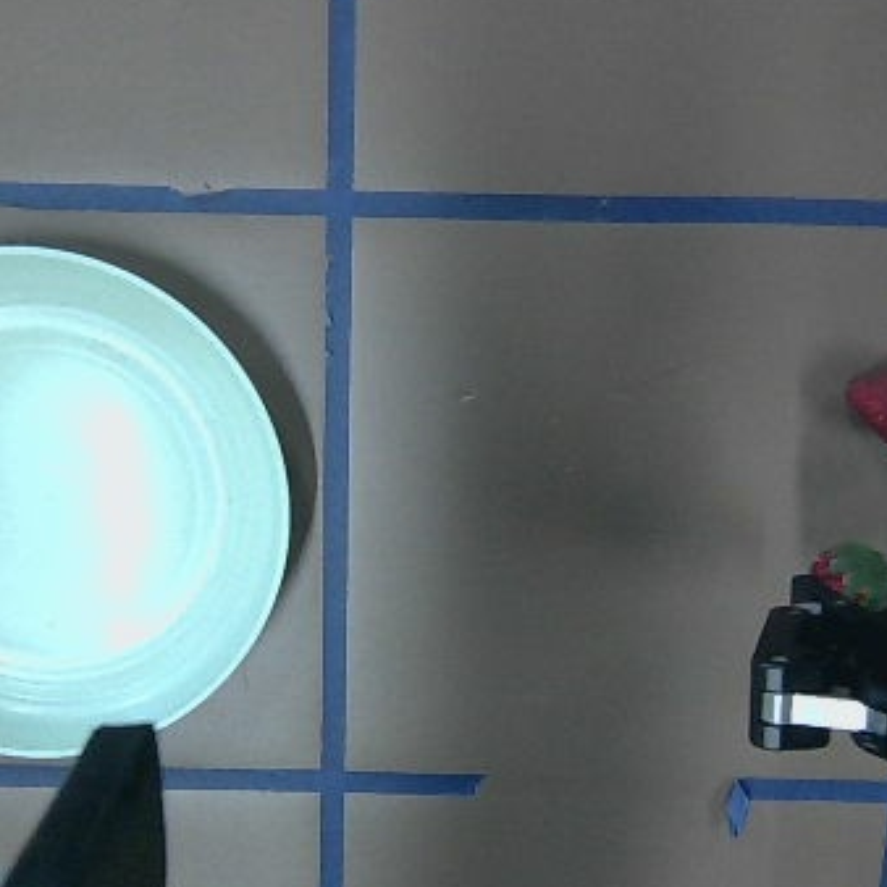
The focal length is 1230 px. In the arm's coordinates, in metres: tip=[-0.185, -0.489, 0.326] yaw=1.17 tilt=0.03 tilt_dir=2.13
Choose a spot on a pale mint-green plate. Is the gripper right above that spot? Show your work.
Pale mint-green plate: pixel (30, 492)
Spot straight below the gripper: (470, 411)
Gap right in the picture ≈ -0.173 m
Gap up in the picture ≈ -0.029 m
Picture right, in the arm's axes = (cos(yaw), sin(yaw)) = (cos(1.17), sin(1.17)) = (0.390, 0.921)
Picture up, in the arm's axes = (-sin(yaw), cos(yaw)) = (-0.921, 0.390)
Move = gap right · picture right + gap up · picture up = -0.173 · (0.390, 0.921) + (-0.029) · (-0.921, 0.390) = (-0.041, -0.171) m
New position = tip + move = (-0.185, -0.489) + (-0.041, -0.171) = (-0.226, -0.660) m
Distance to move = √((-0.041)² + (-0.171)²) = 0.176 m
Lined up (within 0.02 m)? 0.176 ≥ 0.02, so no
